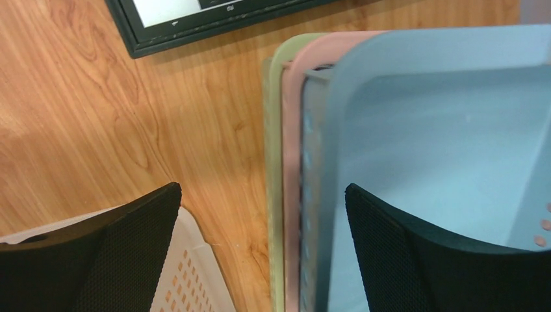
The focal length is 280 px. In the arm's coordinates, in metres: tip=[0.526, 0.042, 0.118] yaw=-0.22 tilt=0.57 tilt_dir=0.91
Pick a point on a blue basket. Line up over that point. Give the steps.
Blue basket: at (442, 162)
Where the gripper would land: (237, 141)
Gap right in the image ≈ 0.121 m
Gap up in the image ≈ 0.003 m
Image right, in the arm's axes = (cos(yaw), sin(yaw)) = (cos(-0.22), sin(-0.22)) = (0.976, -0.218)
Image up, in the arm's axes = (-sin(yaw), cos(yaw)) = (0.218, 0.976)
Move = gap right × image right + gap up × image up = 0.121 × (0.976, -0.218) + 0.003 × (0.218, 0.976) = (0.119, -0.023) m
Goal = tip + move = (0.526, 0.042) + (0.119, -0.023) = (0.645, 0.019) m
Distance to move = √(0.119² + (-0.023)²) = 0.121 m
Lined up before the move (within 0.02 m)? 0.121 ≥ 0.02, so no
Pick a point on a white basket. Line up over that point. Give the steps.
White basket: at (195, 276)
Where the gripper would land: (237, 141)
Gap right in the image ≈ -0.045 m
Gap up in the image ≈ -0.120 m
Image right, in the arm's axes = (cos(yaw), sin(yaw)) = (cos(-0.22), sin(-0.22)) = (0.976, -0.218)
Image up, in the arm's axes = (-sin(yaw), cos(yaw)) = (0.218, 0.976)
Move = gap right × image right + gap up × image up = -0.045 × (0.976, -0.218) + (-0.120) × (0.218, 0.976) = (-0.070, -0.107) m
Goal = tip + move = (0.526, 0.042) + (-0.070, -0.107) = (0.456, -0.065) m
Distance to move = √((-0.070)² + (-0.107)²) = 0.128 m
Lined up before the move (within 0.02 m)? 0.128 ≥ 0.02, so no
